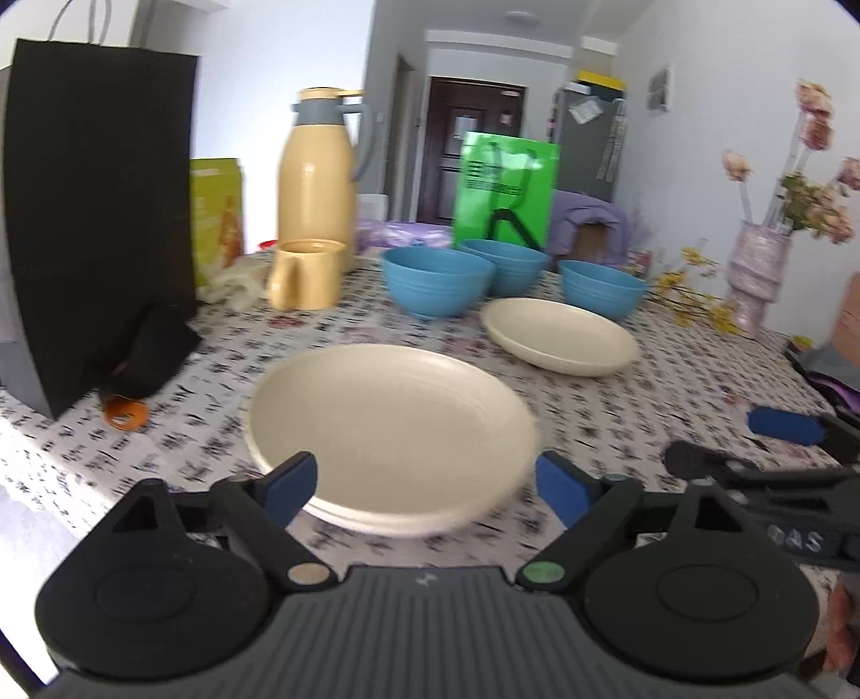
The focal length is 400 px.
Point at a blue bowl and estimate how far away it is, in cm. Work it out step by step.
Position in the image: (431, 282)
Endpoints: (384, 279), (487, 288)
Apparent size = √((487 - 384)² + (288 - 279)²) = 103 px
Actual size ≈ 12.7 cm
Depth = focal length · actual size / apparent size = 400 · 12.7 / 103 = 49.3 cm
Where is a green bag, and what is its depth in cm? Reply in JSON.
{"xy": [506, 180], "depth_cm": 67.3}
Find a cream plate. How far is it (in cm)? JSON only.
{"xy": [419, 440], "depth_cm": 29.6}
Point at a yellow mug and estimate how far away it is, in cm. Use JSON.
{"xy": [306, 275], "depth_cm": 47.9}
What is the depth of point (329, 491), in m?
0.234
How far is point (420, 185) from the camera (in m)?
4.796
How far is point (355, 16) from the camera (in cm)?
213.3
